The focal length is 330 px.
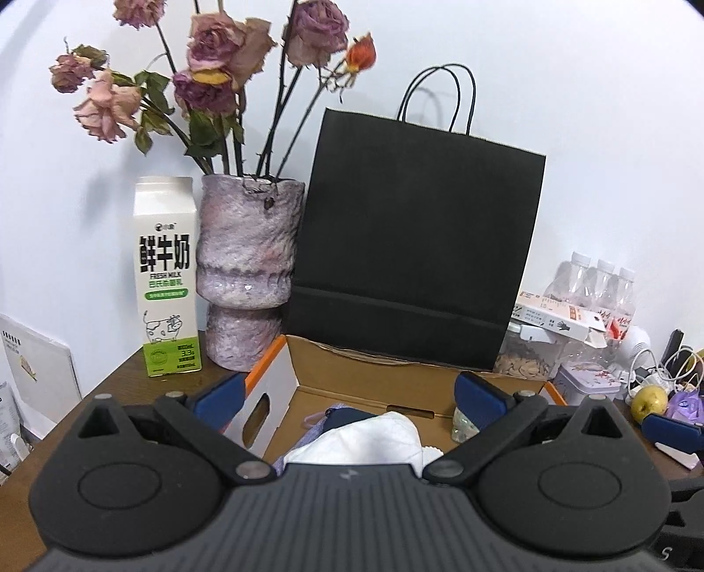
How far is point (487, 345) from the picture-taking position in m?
0.360

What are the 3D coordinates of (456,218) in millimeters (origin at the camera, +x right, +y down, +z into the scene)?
(112, -79, 328)

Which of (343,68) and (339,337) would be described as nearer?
(343,68)

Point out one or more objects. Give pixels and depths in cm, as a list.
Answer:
- white mask [375, 441]: 23.1 cm

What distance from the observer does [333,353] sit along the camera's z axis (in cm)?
36.3

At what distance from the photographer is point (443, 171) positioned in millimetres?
317

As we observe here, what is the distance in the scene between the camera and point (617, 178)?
389mm

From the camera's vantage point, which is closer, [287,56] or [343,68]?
[343,68]

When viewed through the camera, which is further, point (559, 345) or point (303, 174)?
point (303, 174)

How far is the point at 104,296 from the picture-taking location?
0.503 meters

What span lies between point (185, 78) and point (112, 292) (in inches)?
18.16

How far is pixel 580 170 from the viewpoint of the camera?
0.396m

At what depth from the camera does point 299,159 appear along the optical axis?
0.427m

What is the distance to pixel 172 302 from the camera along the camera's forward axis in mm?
332

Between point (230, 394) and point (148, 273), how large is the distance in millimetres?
258

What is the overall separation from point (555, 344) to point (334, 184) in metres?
0.337

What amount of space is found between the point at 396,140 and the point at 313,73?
0.637ft

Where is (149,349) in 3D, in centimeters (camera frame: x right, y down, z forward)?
(-23.6, 6.6, 33.0)
